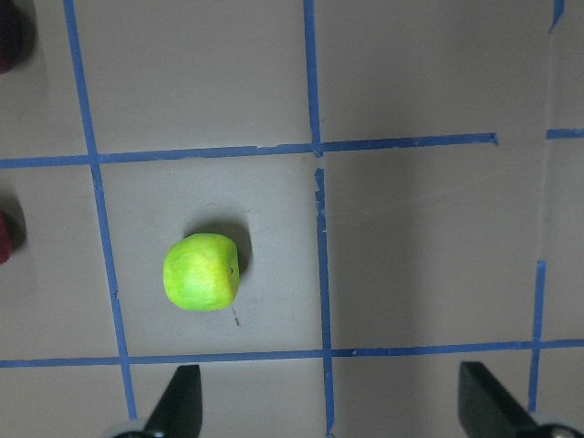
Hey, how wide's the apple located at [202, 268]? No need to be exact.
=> Something like 7 cm.
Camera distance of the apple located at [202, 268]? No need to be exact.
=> Around 40 cm.
